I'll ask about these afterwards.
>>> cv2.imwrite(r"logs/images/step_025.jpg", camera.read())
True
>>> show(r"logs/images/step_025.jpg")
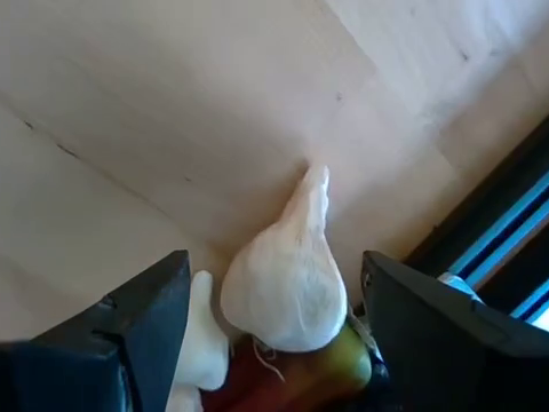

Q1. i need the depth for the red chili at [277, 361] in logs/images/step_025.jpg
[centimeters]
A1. ~15.2 cm.

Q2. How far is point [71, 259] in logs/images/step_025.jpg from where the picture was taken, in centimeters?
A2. ~13.6 cm.

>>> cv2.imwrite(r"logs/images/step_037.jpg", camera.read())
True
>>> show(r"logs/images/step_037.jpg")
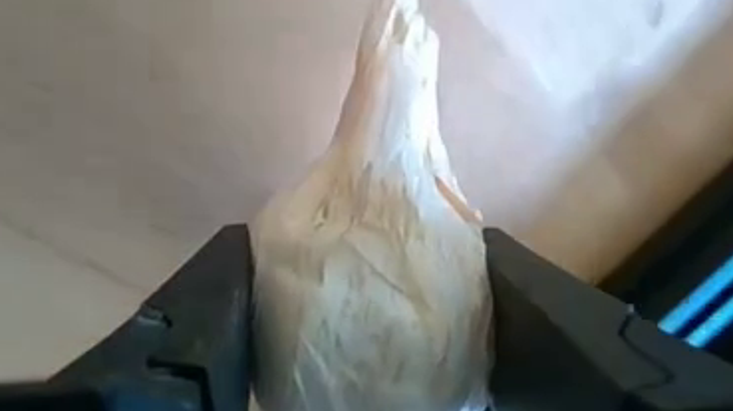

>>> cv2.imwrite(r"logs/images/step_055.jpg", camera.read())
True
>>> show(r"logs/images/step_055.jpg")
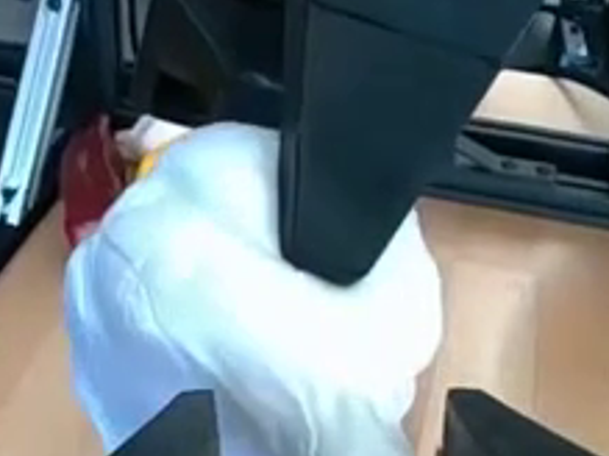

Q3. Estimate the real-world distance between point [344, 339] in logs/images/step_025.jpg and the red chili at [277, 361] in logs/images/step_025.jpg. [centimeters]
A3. ~2.9 cm.

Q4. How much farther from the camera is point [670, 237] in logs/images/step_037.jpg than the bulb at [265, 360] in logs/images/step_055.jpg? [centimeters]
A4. 8.0 cm.

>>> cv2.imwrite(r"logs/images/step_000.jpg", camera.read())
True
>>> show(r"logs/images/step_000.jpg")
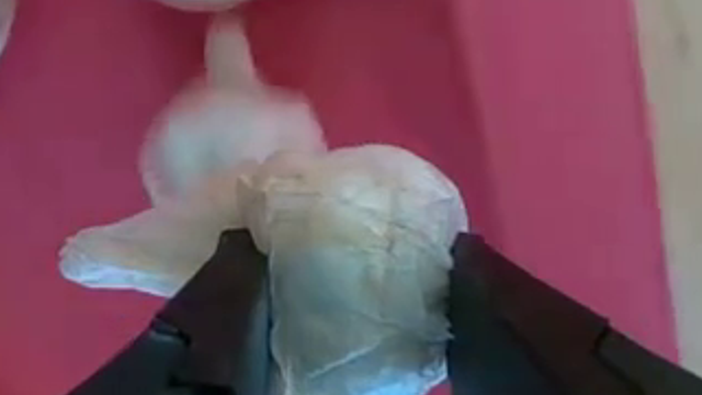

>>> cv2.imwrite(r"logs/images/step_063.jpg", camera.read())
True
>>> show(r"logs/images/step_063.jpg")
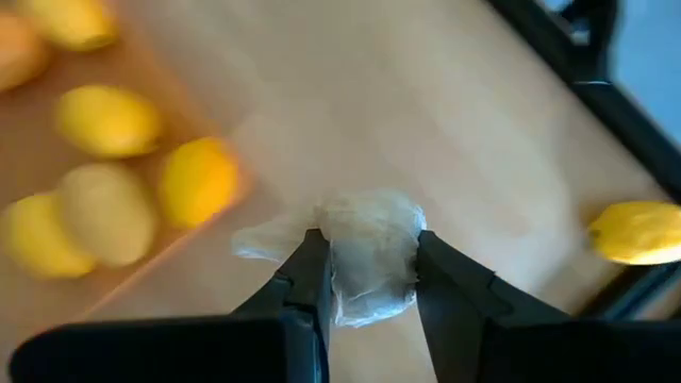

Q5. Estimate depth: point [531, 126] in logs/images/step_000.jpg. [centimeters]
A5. ~16.0 cm.

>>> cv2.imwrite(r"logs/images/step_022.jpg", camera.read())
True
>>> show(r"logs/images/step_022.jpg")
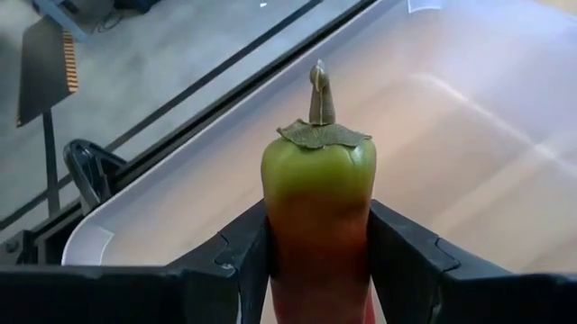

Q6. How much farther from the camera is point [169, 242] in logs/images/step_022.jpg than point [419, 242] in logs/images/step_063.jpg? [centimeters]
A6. 9.8 cm.

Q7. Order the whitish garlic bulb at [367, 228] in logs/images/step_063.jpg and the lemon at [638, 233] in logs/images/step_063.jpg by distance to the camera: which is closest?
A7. The whitish garlic bulb.

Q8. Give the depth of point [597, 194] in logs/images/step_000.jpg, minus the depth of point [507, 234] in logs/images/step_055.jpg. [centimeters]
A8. -39.0 cm.

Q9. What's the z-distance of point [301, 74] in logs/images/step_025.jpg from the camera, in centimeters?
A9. ~13.7 cm.

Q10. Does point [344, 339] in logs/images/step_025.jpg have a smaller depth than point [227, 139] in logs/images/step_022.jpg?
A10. Yes.

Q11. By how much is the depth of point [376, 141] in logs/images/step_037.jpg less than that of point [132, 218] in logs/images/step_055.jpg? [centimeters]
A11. 2.3 cm.

